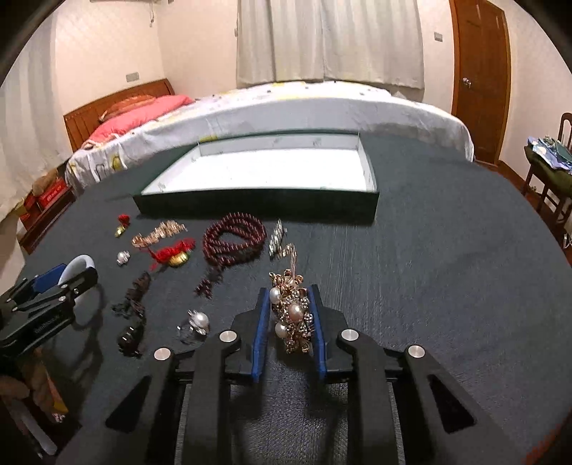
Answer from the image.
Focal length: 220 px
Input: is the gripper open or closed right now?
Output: It looks partly closed, with its fingers around a beaded piece.
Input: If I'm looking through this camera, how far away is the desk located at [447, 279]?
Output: About 15.3 centimetres.
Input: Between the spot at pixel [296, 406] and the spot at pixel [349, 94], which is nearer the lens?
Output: The spot at pixel [296, 406].
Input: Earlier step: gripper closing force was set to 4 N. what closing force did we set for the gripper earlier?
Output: The gripper closing force was set to 4 N.
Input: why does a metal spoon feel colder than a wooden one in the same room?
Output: Metal conducts heat away from your hand faster than wood does.
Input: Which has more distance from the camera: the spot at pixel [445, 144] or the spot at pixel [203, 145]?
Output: The spot at pixel [445, 144].
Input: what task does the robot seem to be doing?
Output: Picking up jewelry pieces
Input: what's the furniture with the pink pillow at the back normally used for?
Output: Sleeping or resting
